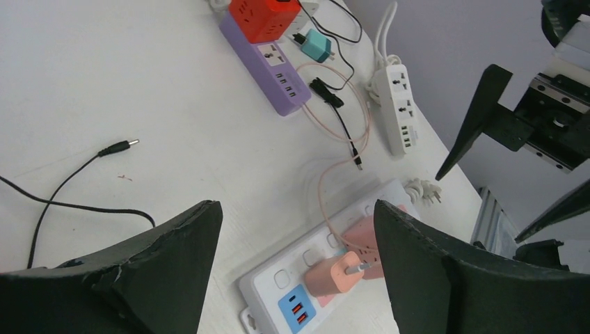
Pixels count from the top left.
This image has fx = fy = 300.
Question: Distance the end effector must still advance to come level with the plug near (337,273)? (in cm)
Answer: Roughly 2.4 centimeters ahead of the tips.

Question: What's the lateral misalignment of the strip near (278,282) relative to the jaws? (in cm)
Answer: It's 1.9 centimeters to the left.

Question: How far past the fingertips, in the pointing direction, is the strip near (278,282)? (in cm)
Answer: 2.1 centimeters along the approach axis.

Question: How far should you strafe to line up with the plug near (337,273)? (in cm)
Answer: Roughly 3.7 centimeters to the right for the plug near (337,273).

